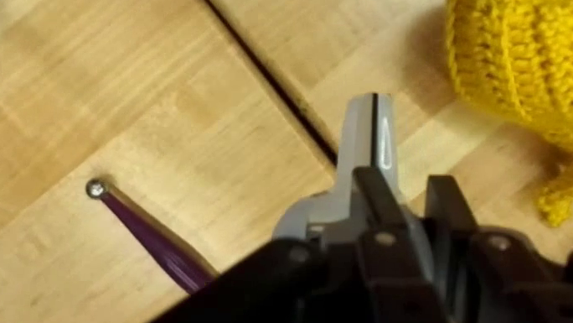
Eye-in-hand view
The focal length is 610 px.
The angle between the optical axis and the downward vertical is 1 deg.
